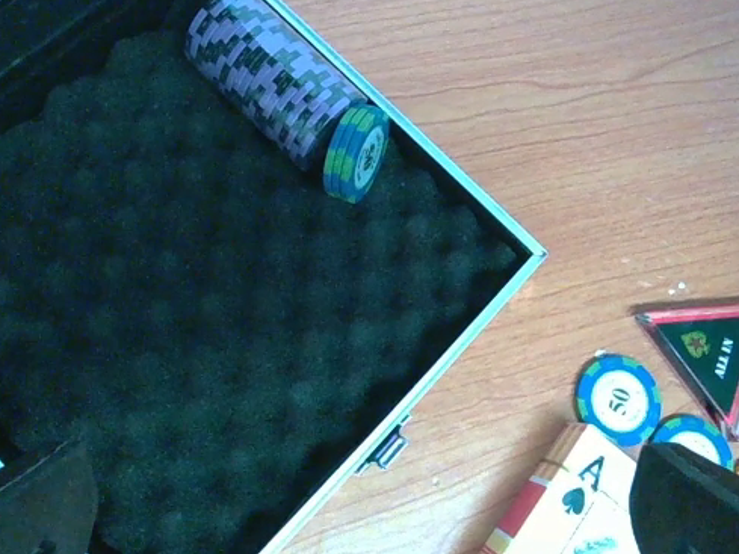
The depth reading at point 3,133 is 237 mm.
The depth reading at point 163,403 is 226 mm.
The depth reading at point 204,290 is 238 mm.
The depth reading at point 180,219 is 242 mm.
